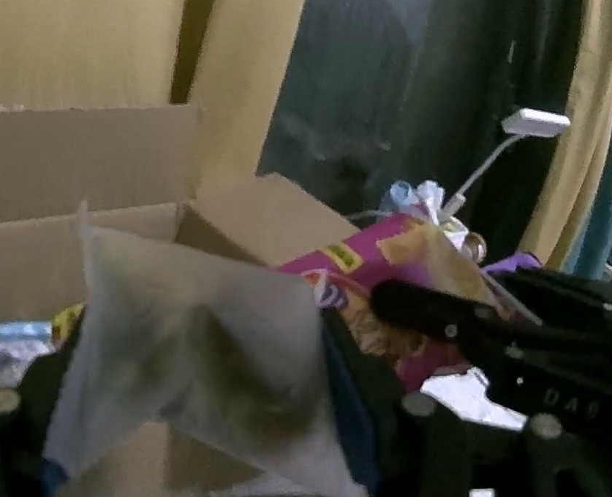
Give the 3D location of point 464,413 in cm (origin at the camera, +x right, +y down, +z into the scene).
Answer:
(18.6, 18.6, 46.3)

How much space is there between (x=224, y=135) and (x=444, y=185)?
2.631 feet

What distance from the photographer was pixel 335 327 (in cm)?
11.0

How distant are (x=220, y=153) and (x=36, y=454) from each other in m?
0.412

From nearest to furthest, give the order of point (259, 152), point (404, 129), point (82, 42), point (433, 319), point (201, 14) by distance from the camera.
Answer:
point (433, 319), point (82, 42), point (201, 14), point (259, 152), point (404, 129)

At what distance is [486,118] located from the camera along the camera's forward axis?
105.4cm

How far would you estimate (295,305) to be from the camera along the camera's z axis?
109 mm

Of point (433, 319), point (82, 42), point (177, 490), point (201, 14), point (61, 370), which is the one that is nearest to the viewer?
point (61, 370)

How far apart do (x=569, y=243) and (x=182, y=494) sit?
1.065 meters

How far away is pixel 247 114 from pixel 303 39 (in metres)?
0.264

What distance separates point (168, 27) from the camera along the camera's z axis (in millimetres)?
353

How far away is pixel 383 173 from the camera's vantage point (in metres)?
0.930

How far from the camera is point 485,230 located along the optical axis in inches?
46.92

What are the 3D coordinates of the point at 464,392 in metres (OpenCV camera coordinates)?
(0.195, 0.172, 0.494)

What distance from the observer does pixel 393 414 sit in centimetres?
8.4

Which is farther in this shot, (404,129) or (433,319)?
(404,129)

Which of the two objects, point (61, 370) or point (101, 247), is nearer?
point (61, 370)

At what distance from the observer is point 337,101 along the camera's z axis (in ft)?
2.464

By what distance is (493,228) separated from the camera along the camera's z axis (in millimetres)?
1170

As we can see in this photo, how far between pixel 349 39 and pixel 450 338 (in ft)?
2.027

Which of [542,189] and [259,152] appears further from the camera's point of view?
[542,189]

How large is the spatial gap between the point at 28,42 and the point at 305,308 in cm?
30.8

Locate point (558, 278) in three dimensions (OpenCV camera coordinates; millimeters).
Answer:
(133, 18, 207)
